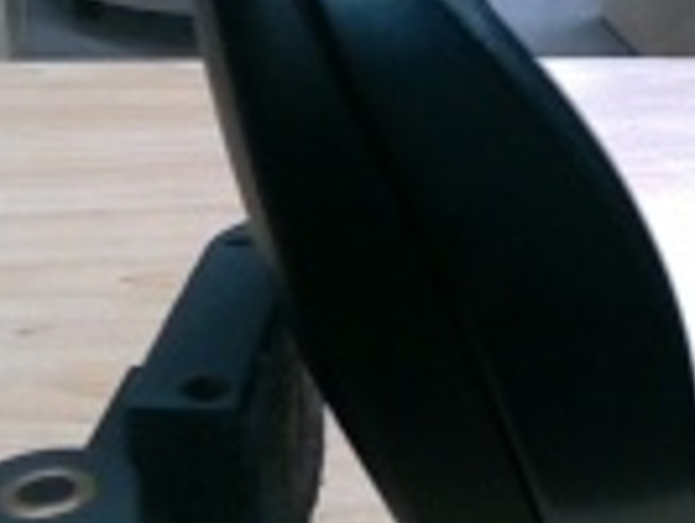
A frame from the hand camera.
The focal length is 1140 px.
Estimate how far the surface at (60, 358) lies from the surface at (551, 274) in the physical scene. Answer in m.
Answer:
approx. 0.321 m
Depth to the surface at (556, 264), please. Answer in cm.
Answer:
approx. 6.3 cm
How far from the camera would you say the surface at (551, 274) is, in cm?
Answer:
approx. 6.3 cm
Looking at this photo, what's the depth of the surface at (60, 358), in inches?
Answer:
approx. 14.4 in
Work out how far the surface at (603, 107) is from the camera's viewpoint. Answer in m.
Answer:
approx. 0.553 m
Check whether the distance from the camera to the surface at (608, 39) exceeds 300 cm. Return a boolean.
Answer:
false
